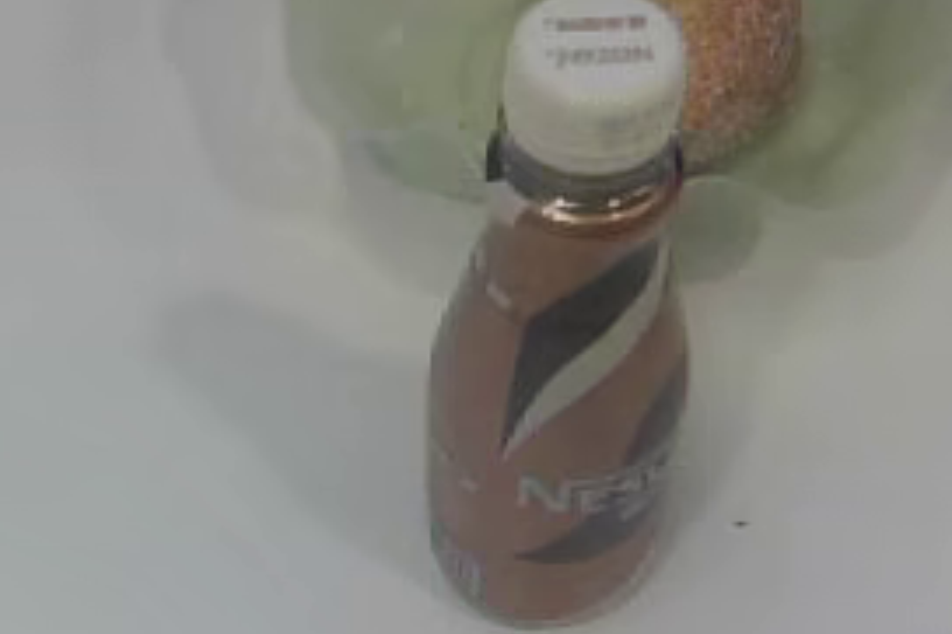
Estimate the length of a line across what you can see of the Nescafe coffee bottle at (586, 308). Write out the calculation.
Real size ≈ 4.6 cm
Opposite edges: (453, 308), (677, 308)
Size in pixels = 677 − 453 = 224 px
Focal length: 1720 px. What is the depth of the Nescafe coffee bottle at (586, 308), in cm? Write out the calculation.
Depth = focal length × real size ÷ size in pixels = 1720 × 4.6 ÷ 224 = 35.3 cm
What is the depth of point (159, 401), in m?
0.474
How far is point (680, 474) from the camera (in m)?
0.454
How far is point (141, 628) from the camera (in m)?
0.434
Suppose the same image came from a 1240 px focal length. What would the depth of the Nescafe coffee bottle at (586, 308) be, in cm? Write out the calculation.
Depth = focal length × real size ÷ size in pixels = 1240 × 4.6 ÷ 224 = 25.5 cm
